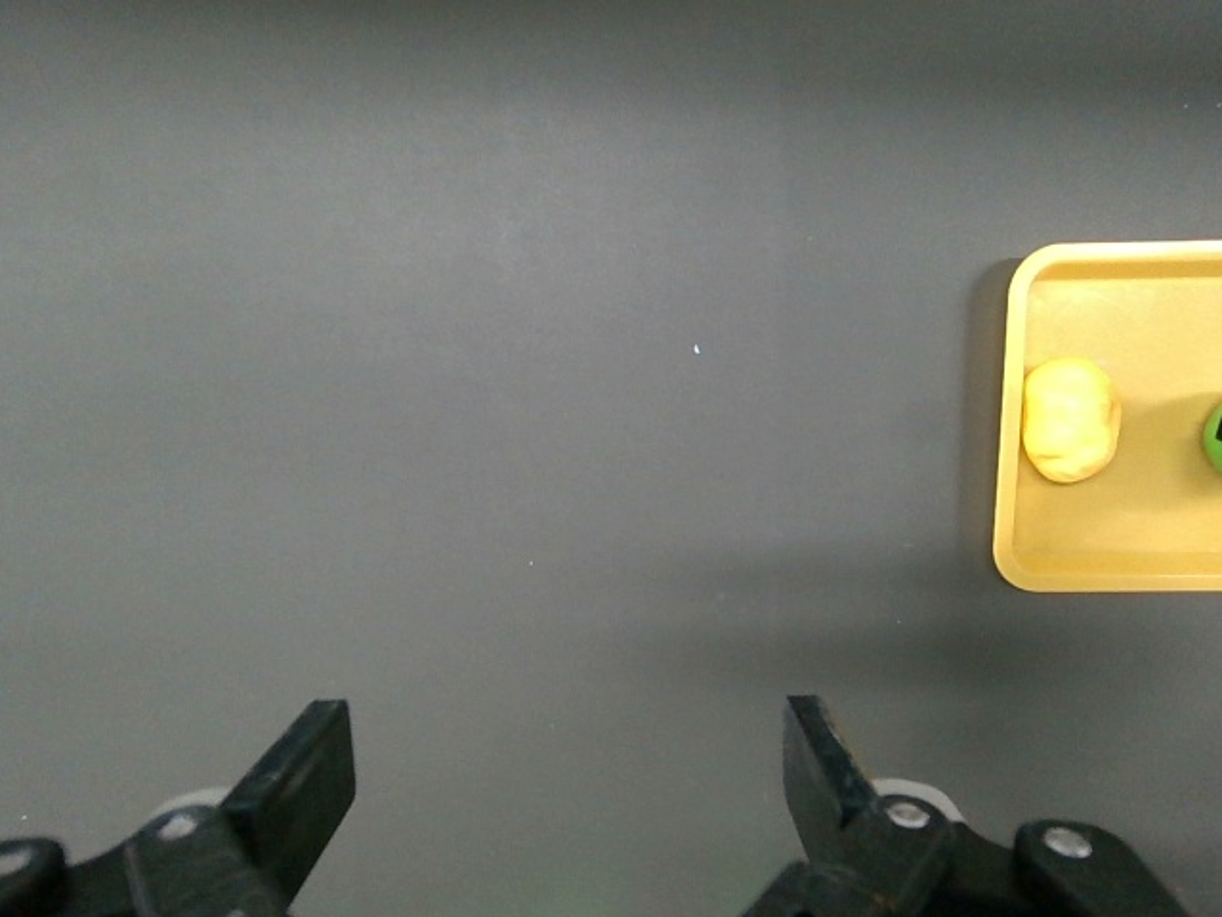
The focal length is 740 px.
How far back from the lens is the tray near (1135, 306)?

About 56.3 cm

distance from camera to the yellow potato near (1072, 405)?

About 52.9 cm

